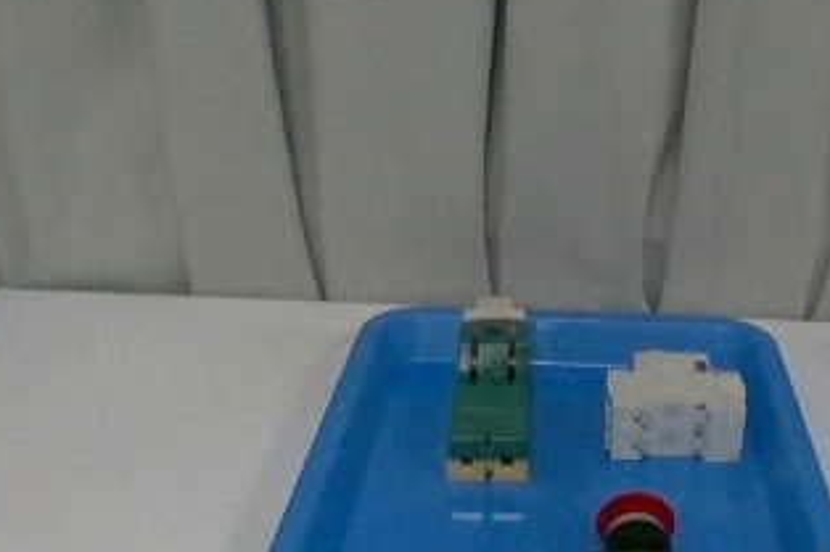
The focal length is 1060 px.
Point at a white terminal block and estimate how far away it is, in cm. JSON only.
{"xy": [672, 405], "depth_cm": 57.6}
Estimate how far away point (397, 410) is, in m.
0.633
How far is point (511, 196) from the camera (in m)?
0.696
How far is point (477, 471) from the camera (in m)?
0.565
